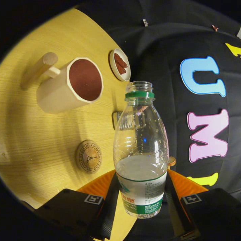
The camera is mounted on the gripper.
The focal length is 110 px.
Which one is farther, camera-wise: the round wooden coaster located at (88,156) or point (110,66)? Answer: Point (110,66).
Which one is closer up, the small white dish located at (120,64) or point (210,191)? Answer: Point (210,191).
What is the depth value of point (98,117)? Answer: 35.8 cm.
